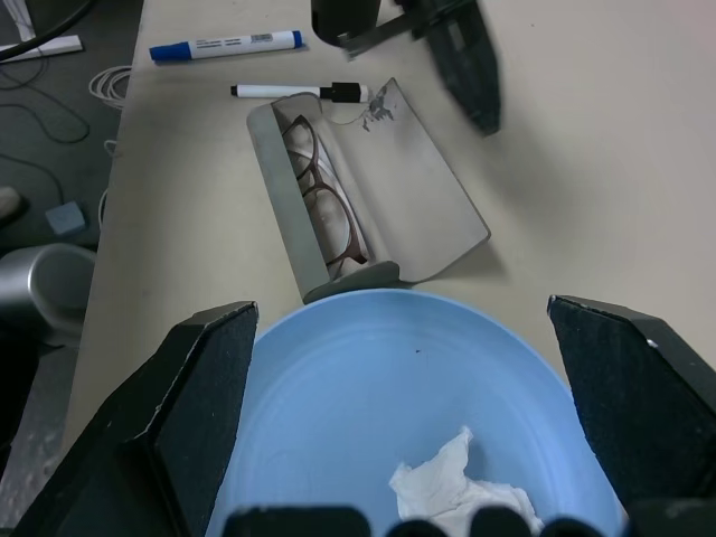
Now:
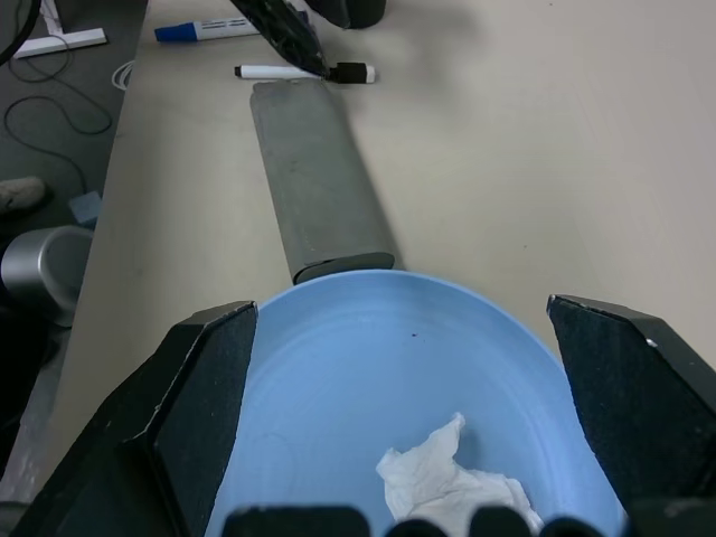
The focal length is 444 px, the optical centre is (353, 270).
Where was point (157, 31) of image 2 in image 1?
[151, 50]
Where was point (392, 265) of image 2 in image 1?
[397, 284]
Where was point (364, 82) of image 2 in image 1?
[357, 101]
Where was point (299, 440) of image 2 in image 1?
[313, 457]
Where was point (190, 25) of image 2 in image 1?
[185, 44]
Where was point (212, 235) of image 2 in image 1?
[216, 255]
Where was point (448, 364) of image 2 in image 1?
[452, 379]
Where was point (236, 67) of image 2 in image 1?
[232, 87]
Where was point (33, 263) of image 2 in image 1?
[21, 282]
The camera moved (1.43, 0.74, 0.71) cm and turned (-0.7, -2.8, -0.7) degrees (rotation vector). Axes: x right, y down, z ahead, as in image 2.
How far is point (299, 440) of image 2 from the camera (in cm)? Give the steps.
Match in image 1: (313, 457)
Lens distortion: small
With the camera's turn undone = (313, 457) rotated by (0.7, 2.8, 0.7) degrees = (333, 450)
Shift in x = 333 − 299 = 34 px
Pixels from centre = 333 − 353 = -20 px
Depth = (focal length × move right − pixels from centre × move ahead) ÷ shift = (444 × 1.43 − (-20) × 0.71) ÷ 34 = (634.92 − (-14.2)) ÷ 34 = 649.12 ÷ 34 = 19.1 cm
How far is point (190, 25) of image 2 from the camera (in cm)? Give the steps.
Match in image 1: (185, 44)
Lens distortion: small
With the camera's turn undone = (185, 44) rotated by (0.7, 2.8, 0.7) degrees = (211, 39)
Shift in x = 211 − 190 = 21 px
Pixels from centre = 211 − 353 = -142 px
Depth = (focal length × move right − pixels from centre × move ahead) ÷ shift = (444 × 1.43 − (-142) × 0.71) ÷ 21 = (634.92 − (-100.82)) ÷ 21 = 735.74 ÷ 21 = 35.0 cm
